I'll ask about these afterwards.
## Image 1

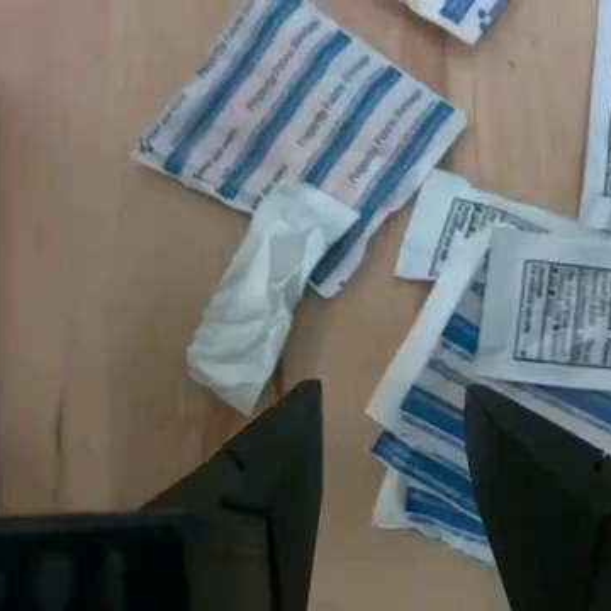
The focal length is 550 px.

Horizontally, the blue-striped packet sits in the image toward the right.
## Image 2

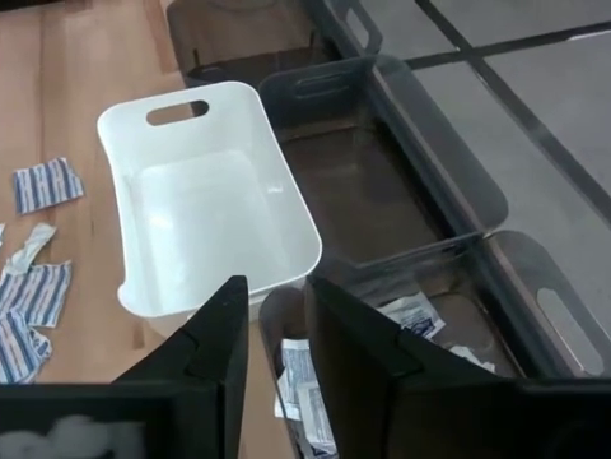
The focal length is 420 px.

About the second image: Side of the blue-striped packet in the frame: left.
